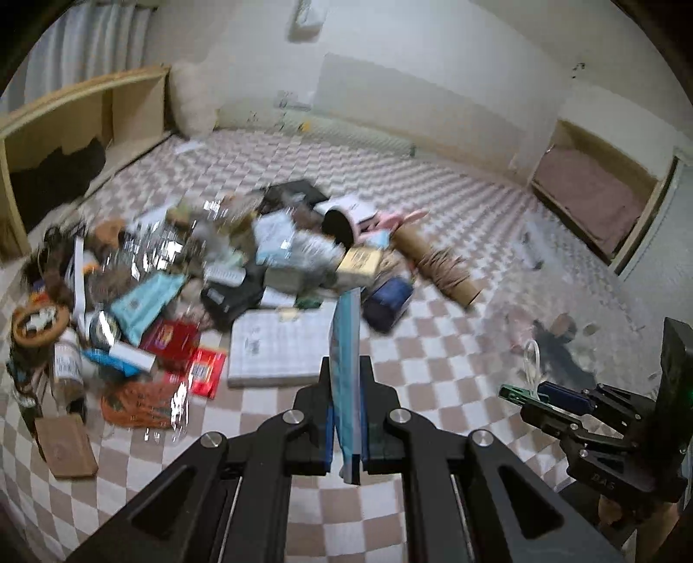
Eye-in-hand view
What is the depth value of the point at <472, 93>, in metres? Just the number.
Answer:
0.928
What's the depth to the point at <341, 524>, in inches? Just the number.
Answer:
7.3
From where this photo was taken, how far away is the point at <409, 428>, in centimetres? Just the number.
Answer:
6.8
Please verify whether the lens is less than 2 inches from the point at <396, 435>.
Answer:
no
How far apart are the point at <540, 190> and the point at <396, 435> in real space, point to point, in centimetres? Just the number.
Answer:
182.9
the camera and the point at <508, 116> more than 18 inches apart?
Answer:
yes
